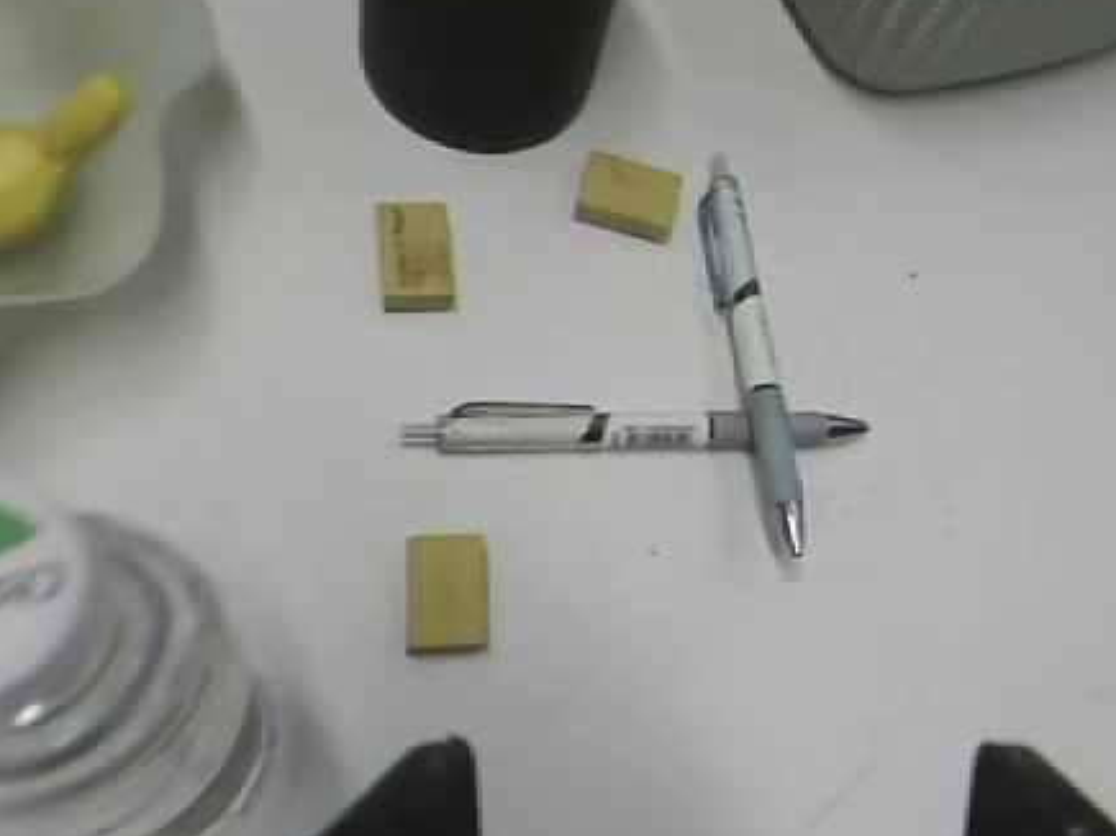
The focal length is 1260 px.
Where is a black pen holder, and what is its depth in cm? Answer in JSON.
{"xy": [498, 29], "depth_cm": 36.0}
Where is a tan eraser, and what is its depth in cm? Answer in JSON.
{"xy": [445, 591], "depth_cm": 35.0}
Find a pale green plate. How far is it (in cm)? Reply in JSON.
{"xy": [155, 83], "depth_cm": 34.2}
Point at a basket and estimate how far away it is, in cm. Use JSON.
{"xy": [1004, 3], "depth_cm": 40.3}
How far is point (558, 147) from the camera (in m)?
0.422
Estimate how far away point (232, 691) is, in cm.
23.5
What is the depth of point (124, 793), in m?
0.213
